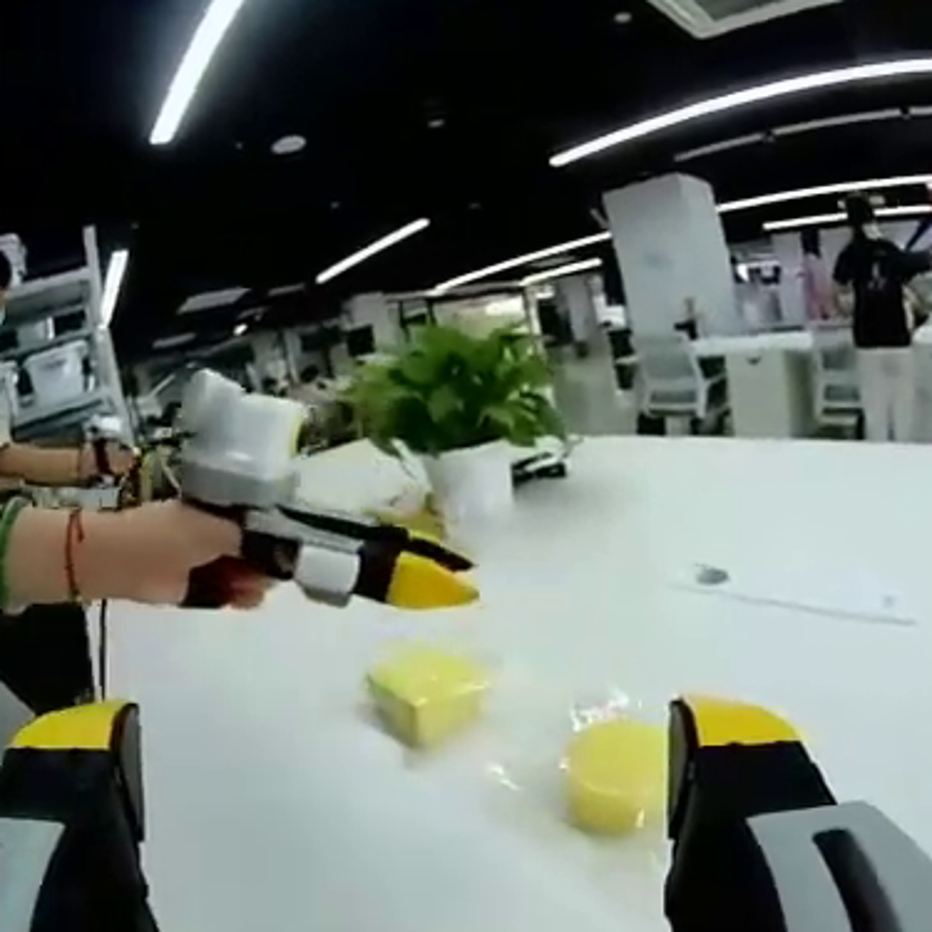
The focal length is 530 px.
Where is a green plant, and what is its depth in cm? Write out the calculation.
Location: (458, 388)
Edges: (445, 327), (458, 448)
Size in the image = sqrt((458 - 445)**2 + (448 - 327)**2) = 122 px
True size ~ 19.1 cm
Distance = focal length * true size / size in the image = 530 * 19.1 / 122 = 83.0 cm
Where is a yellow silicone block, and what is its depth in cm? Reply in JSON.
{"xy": [617, 754], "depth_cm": 27.2}
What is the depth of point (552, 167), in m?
4.001
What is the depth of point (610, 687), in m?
0.389
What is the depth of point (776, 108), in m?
2.792
